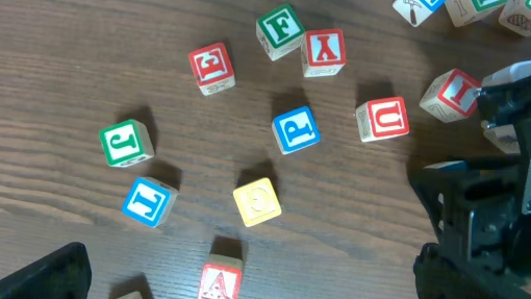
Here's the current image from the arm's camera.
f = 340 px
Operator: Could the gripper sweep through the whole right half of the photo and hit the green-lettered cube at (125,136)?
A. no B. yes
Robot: A. no
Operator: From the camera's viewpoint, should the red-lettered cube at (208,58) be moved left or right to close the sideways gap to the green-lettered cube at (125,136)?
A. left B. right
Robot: A. left
